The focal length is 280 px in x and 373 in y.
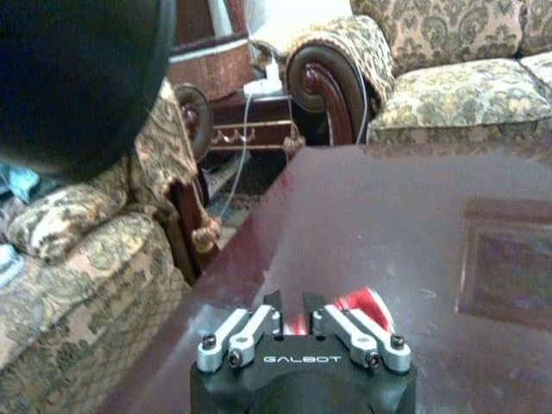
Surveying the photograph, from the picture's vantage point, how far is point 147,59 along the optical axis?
233mm

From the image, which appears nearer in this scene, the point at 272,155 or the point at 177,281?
the point at 177,281

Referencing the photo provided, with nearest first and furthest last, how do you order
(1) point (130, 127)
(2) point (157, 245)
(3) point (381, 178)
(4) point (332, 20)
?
(1) point (130, 127)
(3) point (381, 178)
(2) point (157, 245)
(4) point (332, 20)

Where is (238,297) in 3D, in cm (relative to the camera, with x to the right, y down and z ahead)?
(-5.0, 8.2, 36.0)

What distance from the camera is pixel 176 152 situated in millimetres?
859

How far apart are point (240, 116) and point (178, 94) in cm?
54.1

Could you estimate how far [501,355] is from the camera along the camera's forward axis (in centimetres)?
24.3

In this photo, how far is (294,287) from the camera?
0.354 meters

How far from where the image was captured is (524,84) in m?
0.910

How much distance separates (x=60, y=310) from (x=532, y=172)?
0.862 m

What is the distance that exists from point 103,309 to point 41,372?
0.127 metres

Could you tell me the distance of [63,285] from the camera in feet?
1.944

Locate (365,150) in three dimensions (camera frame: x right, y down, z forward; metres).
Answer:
(0.198, -0.105, 0.633)

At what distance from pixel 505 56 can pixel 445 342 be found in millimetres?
1382

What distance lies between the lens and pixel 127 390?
289 millimetres

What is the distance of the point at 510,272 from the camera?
305mm

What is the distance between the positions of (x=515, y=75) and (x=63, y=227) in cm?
145.2

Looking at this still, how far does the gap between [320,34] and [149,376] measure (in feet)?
3.454

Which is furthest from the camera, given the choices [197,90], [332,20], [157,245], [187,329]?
[332,20]

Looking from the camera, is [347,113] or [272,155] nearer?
[347,113]

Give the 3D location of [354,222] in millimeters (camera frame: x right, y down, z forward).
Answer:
(118, 11, 435)

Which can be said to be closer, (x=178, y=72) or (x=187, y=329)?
(x=187, y=329)

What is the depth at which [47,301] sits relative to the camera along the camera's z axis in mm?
562
